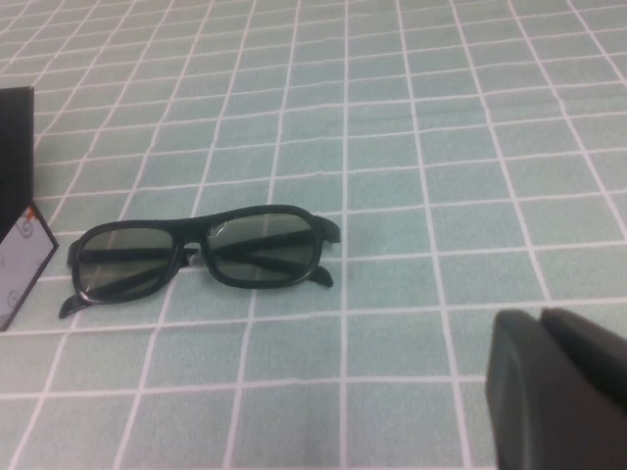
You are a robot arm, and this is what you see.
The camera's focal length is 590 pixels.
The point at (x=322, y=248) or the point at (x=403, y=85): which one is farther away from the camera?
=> point at (x=403, y=85)
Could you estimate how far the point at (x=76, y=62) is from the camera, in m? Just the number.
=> 0.601
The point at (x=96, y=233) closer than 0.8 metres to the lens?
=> yep
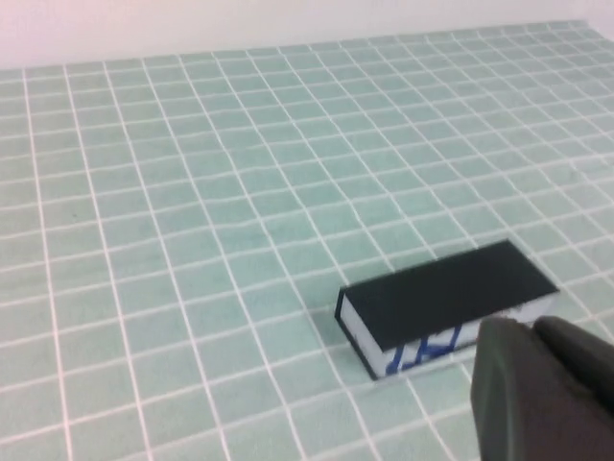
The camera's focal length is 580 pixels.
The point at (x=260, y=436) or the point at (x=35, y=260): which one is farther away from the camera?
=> point at (x=35, y=260)
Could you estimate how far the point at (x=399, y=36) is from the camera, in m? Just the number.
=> 0.873
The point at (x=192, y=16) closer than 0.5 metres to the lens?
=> nope
